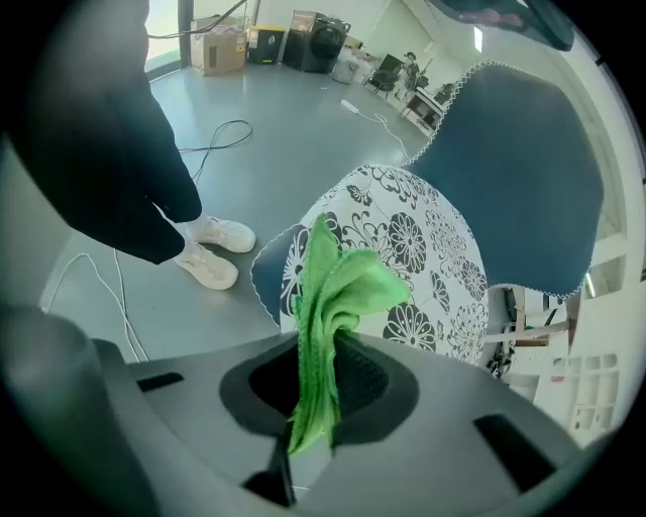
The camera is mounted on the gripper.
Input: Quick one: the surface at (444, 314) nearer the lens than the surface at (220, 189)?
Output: Yep
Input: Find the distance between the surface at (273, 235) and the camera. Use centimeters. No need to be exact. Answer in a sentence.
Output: The range from the camera to the surface at (273, 235) is 58 cm.
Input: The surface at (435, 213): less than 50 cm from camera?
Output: Yep
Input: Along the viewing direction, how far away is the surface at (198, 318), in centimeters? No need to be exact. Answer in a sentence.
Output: The camera is separated from the surface at (198, 318) by 42 cm.
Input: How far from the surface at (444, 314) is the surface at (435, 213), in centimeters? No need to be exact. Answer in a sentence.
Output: The segment joining the surface at (435, 213) and the surface at (444, 314) has a length of 17 cm.
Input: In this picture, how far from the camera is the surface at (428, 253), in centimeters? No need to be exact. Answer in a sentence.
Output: The distance between the camera and the surface at (428, 253) comes out to 20 cm.
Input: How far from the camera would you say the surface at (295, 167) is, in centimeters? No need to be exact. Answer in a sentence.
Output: Seen from the camera, the surface at (295, 167) lies at a depth of 71 cm.
